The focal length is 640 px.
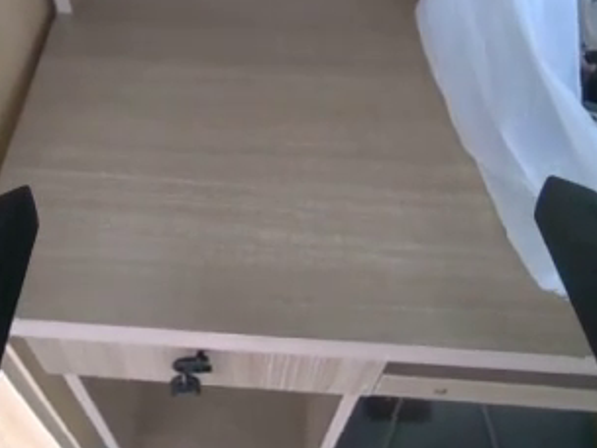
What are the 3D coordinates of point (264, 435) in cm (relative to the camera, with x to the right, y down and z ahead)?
(-5.2, 30.3, 93.5)

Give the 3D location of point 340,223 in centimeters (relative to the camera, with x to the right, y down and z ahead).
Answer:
(2.8, 0.0, 47.9)

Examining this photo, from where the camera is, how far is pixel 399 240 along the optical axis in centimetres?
47.6

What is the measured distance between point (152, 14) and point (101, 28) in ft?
0.161

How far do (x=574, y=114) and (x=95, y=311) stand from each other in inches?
12.04

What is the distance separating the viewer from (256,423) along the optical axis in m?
0.942

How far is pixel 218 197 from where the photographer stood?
1.577 feet

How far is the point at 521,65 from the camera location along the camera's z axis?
1.317ft

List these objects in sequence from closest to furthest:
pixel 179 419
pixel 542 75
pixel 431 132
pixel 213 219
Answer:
pixel 542 75 → pixel 213 219 → pixel 431 132 → pixel 179 419

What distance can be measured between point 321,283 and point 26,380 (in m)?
0.371

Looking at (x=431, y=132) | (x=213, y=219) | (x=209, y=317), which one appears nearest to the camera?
(x=209, y=317)

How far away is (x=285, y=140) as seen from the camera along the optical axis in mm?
519

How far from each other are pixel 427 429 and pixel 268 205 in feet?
2.377

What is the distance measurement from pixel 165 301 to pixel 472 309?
0.203 m

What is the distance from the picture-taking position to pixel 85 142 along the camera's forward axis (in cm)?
49.6

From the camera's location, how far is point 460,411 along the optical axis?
1111 millimetres

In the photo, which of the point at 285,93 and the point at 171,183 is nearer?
the point at 171,183

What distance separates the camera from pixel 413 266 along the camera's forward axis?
0.464 metres

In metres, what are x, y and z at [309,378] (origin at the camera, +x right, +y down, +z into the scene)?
(0.006, 0.123, 0.522)

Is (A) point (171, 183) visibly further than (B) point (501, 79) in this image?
Yes

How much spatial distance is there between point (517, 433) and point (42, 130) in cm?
90.6

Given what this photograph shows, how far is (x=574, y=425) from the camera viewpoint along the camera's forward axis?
3.669ft

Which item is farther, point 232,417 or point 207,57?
point 232,417
